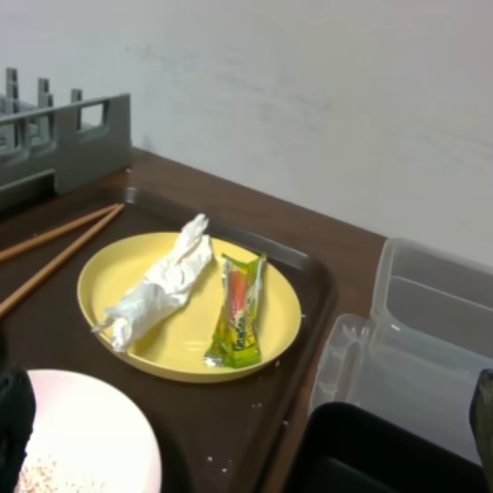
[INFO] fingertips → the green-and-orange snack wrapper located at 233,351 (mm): 243
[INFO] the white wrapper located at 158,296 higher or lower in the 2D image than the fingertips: higher
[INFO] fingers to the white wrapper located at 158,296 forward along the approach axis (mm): 230
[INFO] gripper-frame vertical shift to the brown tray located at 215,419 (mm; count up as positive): -154
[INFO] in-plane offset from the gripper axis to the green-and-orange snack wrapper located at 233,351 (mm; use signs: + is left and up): (11, -140)
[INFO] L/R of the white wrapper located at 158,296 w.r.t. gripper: left
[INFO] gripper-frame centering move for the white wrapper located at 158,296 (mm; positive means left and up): (71, -111)
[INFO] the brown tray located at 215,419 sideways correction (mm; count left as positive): 21
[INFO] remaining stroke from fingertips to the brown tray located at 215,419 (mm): 145
